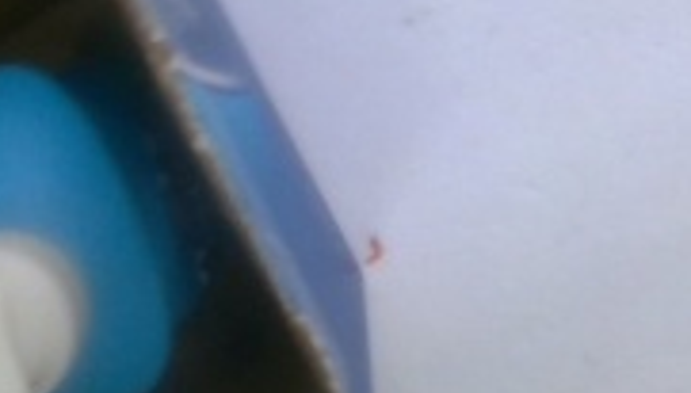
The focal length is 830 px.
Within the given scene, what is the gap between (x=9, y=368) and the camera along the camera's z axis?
138 millimetres

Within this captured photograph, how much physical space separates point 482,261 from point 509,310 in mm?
24

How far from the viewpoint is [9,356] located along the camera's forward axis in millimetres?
138

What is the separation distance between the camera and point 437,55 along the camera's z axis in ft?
1.084

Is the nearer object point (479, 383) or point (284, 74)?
point (284, 74)

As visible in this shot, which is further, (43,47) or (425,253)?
(425,253)

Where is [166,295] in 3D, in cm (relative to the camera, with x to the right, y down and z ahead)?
(-4.1, 2.2, 18.4)

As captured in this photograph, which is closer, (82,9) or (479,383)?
(82,9)

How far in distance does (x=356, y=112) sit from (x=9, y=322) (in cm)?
21.2

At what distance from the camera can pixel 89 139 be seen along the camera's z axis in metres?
0.178

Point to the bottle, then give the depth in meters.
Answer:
(47, 242), 0.158 meters

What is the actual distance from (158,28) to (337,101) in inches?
6.64

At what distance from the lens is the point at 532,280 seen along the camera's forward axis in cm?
35.2

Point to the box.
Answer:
(265, 169)

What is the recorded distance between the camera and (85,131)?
17.9 centimetres

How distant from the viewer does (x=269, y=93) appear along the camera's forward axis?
0.331 metres

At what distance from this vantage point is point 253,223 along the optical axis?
174mm

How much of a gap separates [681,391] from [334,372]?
0.233 metres

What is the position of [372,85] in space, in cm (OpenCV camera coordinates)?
(0.9, -4.4, 33.2)
